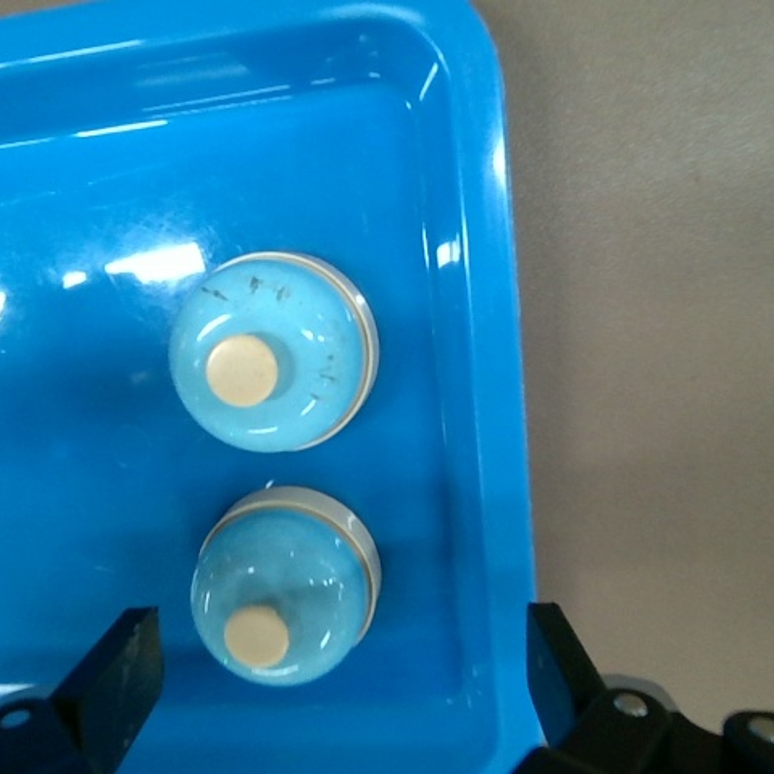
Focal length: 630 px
Does pointing the jaws straight at the blue tray located at [74, 160] require an upward or a downward shift in the gripper camera image?
Answer:
up
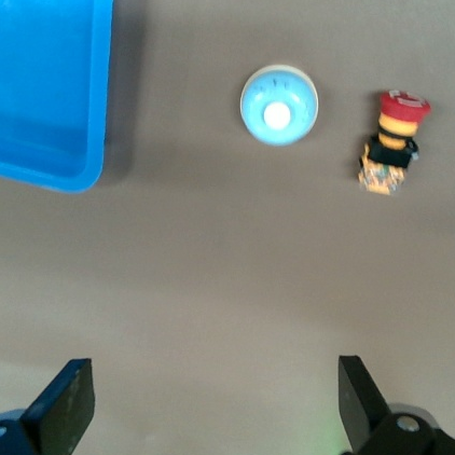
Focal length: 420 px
Does pointing the jaws straight at the blue tray located at [4, 32] require an upward or a downward shift in the gripper camera image?
Answer:
up
